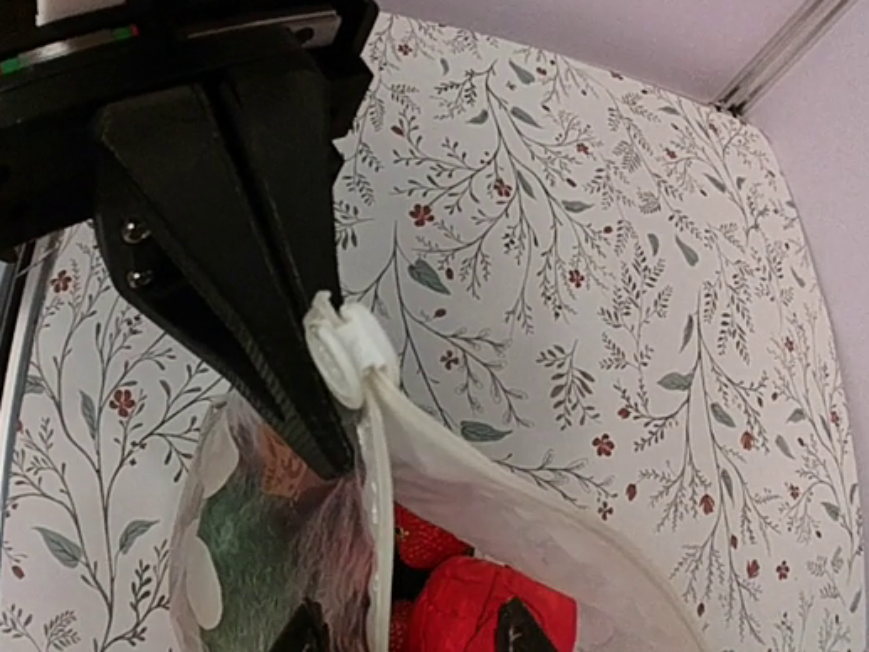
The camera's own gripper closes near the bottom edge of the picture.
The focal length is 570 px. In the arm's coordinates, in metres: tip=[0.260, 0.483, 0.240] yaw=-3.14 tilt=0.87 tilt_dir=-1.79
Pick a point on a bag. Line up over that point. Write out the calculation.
Bag: at (271, 538)
Spot straight below the gripper: (306, 577)
Error right in the image ~ -0.024 m
Error up in the image ~ 0.016 m
Image right, in the arm's axes = (cos(yaw), sin(yaw)) = (cos(-3.14), sin(-3.14)) = (-1.000, -0.002)
Image up, in the arm's axes = (-sin(yaw), cos(yaw)) = (0.002, -1.000)
Move = error right * image right + error up * image up = -0.024 * (-1.000, -0.002) + 0.016 * (0.002, -1.000) = (0.024, -0.016) m
New position = tip + move = (0.260, 0.483) + (0.024, -0.016) = (0.284, 0.467) m
Distance to move = sqrt(0.024**2 + (-0.016)**2) = 0.029 m
Lined up before moving (within 0.02 m)? 0.029 >= 0.02, so no
